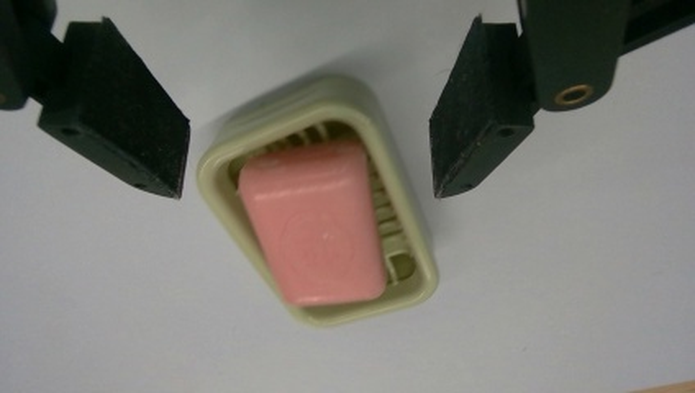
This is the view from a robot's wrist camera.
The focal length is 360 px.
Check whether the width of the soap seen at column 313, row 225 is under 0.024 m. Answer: No
